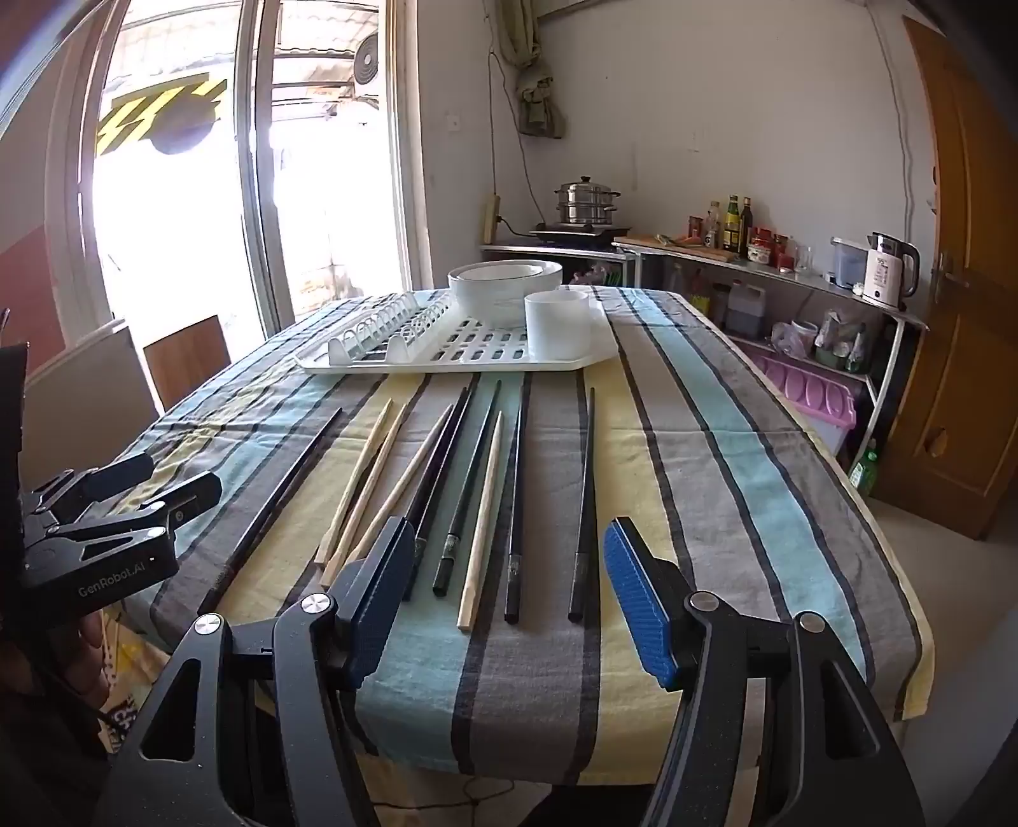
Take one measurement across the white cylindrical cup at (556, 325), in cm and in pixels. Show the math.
Real size: about 6.8 cm
Endpoints: (526, 328), (591, 323)
Size in the image = sqrt((591 - 526)^2 + (328 - 323)^2) = 65 px
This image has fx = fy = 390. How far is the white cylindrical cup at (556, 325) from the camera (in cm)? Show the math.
Depth = focal length * real size / size in the image = 390 * 6.8 / 65 = 40.8 cm
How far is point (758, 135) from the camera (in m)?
1.039
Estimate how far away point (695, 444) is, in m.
0.285
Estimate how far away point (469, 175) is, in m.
1.477
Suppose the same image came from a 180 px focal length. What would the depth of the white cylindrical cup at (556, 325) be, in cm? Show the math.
Depth = focal length * real size / size in the image = 180 * 6.8 / 65 = 18.8 cm
